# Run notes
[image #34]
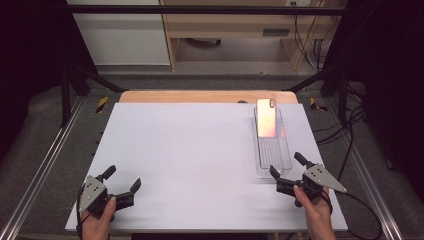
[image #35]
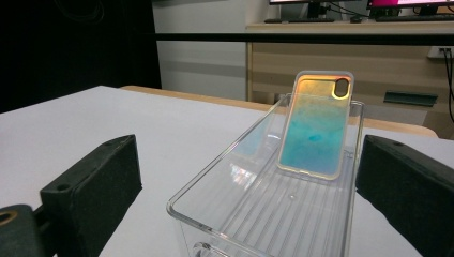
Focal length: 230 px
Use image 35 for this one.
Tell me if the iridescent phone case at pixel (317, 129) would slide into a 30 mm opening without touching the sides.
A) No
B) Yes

A)

